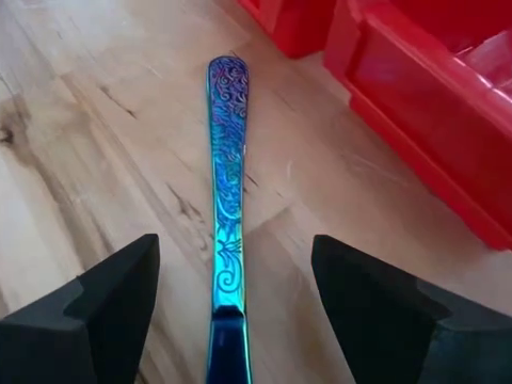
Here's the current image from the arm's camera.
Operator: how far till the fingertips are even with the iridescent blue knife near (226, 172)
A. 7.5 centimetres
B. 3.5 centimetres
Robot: B
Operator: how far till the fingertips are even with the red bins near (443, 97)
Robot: 0.7 centimetres
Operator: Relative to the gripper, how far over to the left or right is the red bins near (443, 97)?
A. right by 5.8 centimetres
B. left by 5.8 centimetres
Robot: A
